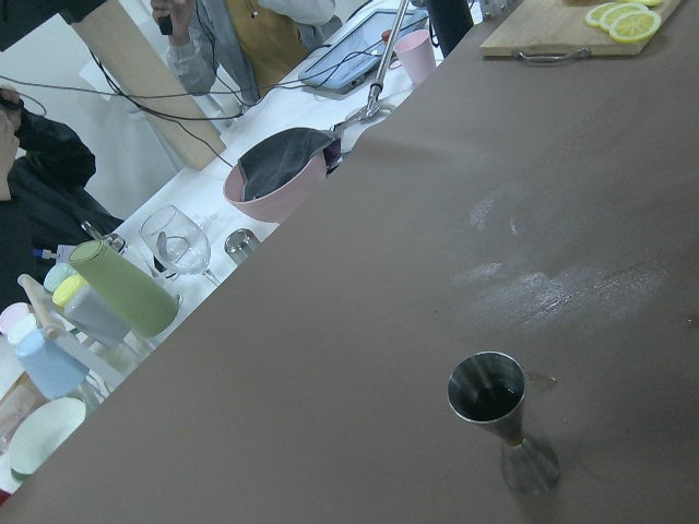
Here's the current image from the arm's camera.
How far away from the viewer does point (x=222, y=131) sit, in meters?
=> about 1.369 m
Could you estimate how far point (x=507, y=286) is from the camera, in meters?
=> about 0.488 m
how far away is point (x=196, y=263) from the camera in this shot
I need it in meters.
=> about 0.750 m
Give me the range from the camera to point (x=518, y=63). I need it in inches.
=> about 29.1 in
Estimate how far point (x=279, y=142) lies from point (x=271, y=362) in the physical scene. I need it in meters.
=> about 0.513 m
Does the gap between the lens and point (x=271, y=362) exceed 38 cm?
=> yes
